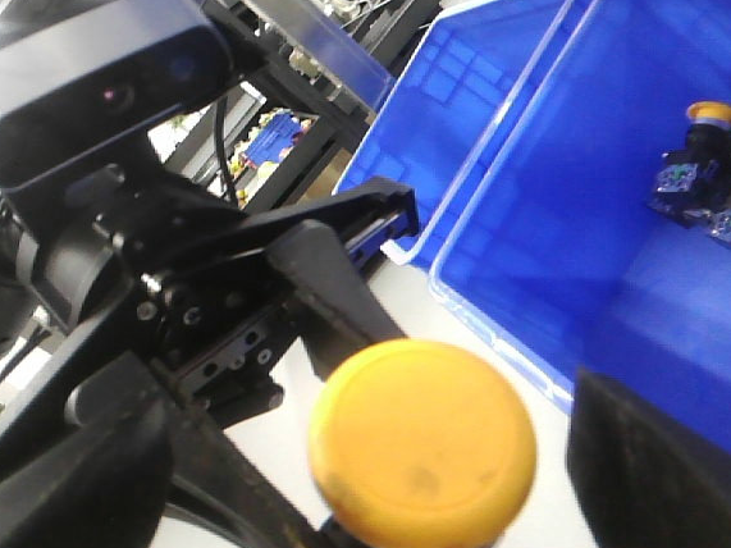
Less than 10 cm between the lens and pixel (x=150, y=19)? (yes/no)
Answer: No
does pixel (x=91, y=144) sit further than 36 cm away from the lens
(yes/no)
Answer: No
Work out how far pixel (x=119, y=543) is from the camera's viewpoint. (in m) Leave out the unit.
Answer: 0.097
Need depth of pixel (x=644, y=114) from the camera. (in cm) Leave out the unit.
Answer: 53.0
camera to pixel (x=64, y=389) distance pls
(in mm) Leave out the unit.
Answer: 163
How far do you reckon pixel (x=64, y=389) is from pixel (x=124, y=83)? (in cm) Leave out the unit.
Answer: 8.2
